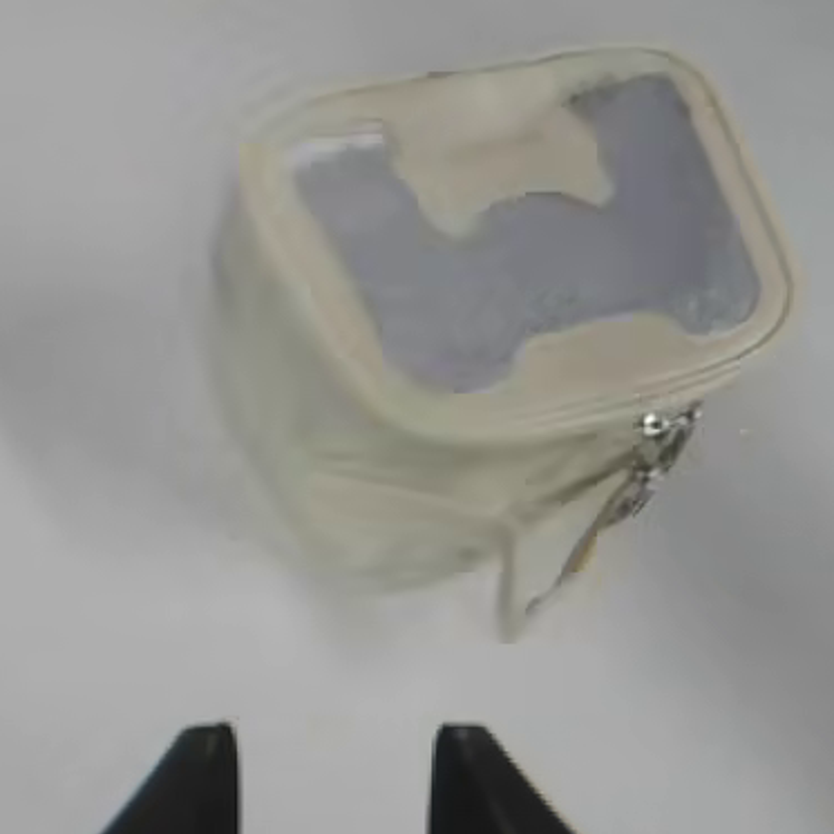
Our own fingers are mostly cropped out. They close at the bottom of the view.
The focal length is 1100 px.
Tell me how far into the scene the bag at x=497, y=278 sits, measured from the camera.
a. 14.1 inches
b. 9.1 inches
a

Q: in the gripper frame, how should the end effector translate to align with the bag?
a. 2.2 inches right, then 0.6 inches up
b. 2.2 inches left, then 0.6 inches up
a

